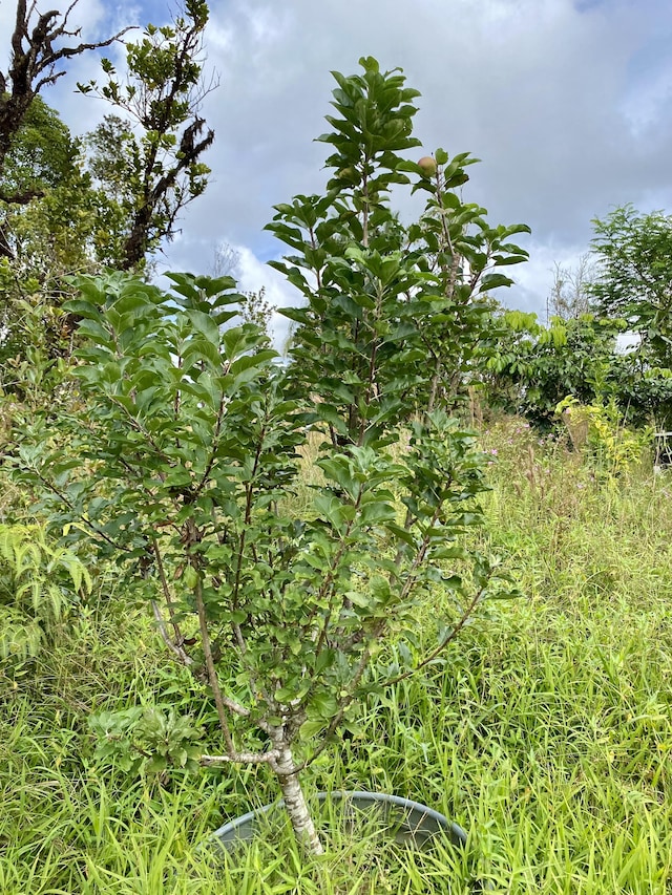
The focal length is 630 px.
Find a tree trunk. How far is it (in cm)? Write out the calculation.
Pixel: (295, 797)
Endpoints: (274, 737), (313, 853)
Apparent span = √((313 − 274)² + (853 − 737)²) = 122 px
Real span ≈ 34.3 cm
Distance from the camera = focal length × real span ÷ apparent span = 630 × 34.3 ÷ 122 = 177.1 cm
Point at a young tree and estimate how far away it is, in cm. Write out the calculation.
Pixel: (239, 474)
Endpoints: (296, 833), (340, 78)
Apparent span = √((340 − 296)² + (833 − 78)²) = 756 px
Real span ≈ 188.6 cm
Distance from the camera = focal length × real span ÷ apparent span = 630 × 188.6 ÷ 756 = 157.2 cm
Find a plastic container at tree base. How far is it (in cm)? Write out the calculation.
Pixel: (353, 803)
Endpoints: (216, 830), (464, 832)
Apparent span = √((464 − 216)² + (832 − 830)²) = 248 px
Real span ≈ 76.9 cm
Distance from the camera = focal length × real span ÷ apparent span = 630 × 76.9 ÷ 248 = 195.4 cm
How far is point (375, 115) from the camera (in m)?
1.51
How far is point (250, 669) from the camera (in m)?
1.61
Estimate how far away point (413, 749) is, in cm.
221.5
